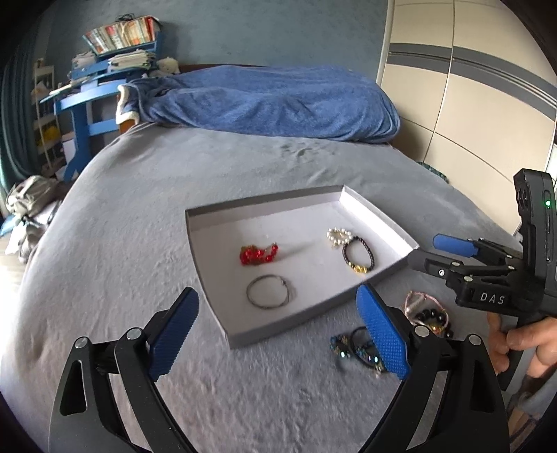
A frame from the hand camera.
Question: Quick sanity check: the surface at (193, 274) more than 50 cm out from the camera? True or false?
Answer: false

Question: Not the pixel distance, the real one: how far is the surface at (208, 221) from the surface at (239, 54)? In cm, please. Number only.
Answer: 162.0

Question: Does the surface at (428, 263) appear deeper in the image than the surface at (117, 272)? True or false?
Answer: false

Question: Distance of the surface at (208, 221) from the lens? In cm, please. Number only.
Answer: 29.8

Question: How far away does the surface at (378, 150) sit from the point where this was shot? In cm, please. Number only.
Answer: 89.0

Question: Which is closer: the surface at (349, 151), the surface at (239, 54)?
Answer: surface at (349, 151)

Question: Please estimate how far the surface at (193, 274) lies from the surface at (349, 151). In cm, please. Number only.
Answer: 73.6

